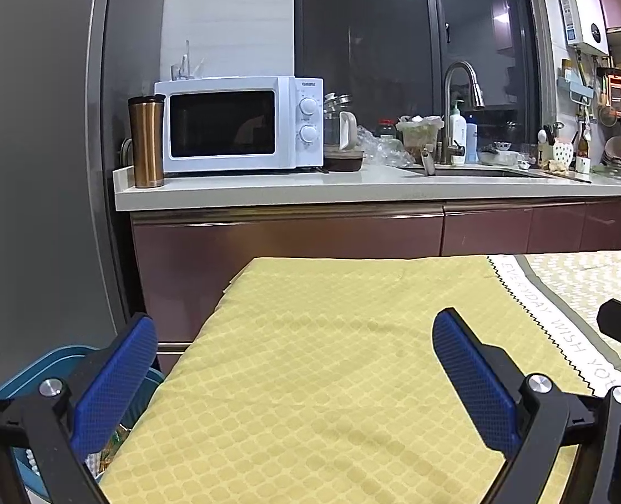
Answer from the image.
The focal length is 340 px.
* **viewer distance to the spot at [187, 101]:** 77.9 centimeters
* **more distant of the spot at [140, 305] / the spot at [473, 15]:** The spot at [473, 15]
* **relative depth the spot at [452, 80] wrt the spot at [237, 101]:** 42.7 centimeters
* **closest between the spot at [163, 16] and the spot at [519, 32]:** The spot at [163, 16]
